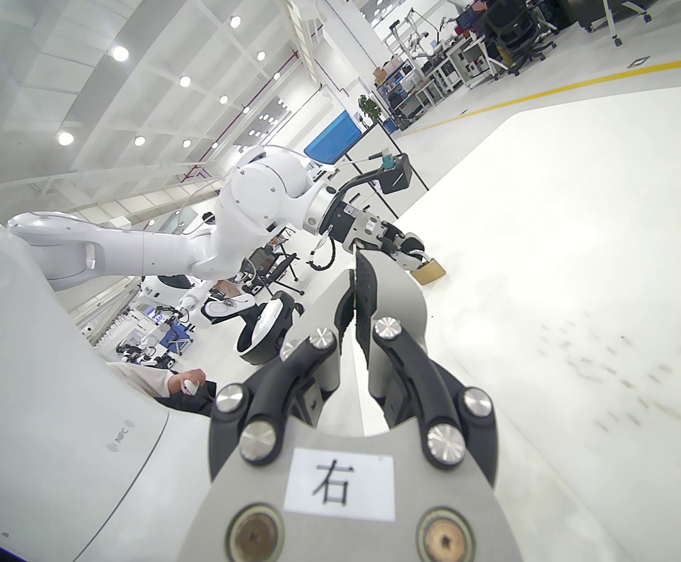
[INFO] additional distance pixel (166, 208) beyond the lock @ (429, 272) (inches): 200
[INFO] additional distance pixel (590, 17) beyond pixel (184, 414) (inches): 72
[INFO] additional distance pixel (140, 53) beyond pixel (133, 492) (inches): 98
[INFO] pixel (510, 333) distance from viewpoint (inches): 10
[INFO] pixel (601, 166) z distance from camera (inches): 11
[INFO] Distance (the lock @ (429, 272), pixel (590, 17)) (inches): 173
